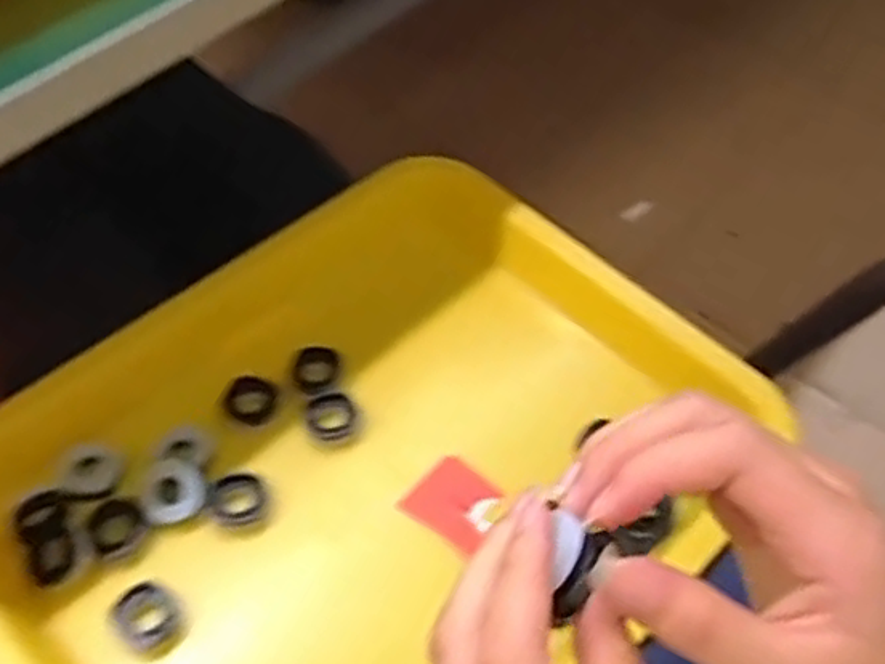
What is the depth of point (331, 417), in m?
0.43
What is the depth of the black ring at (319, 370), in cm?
45.2
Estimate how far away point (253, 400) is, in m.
0.43
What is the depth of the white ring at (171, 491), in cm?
40.0
